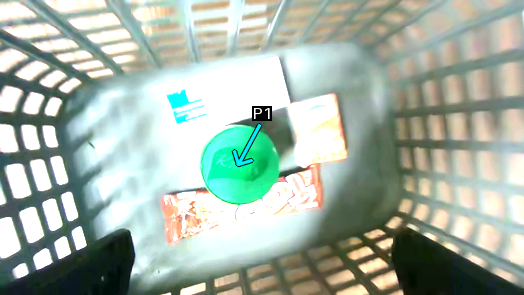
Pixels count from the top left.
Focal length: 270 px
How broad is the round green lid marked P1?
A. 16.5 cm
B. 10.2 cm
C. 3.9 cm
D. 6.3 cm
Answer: D. 6.3 cm
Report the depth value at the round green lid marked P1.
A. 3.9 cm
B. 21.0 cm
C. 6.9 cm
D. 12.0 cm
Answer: B. 21.0 cm
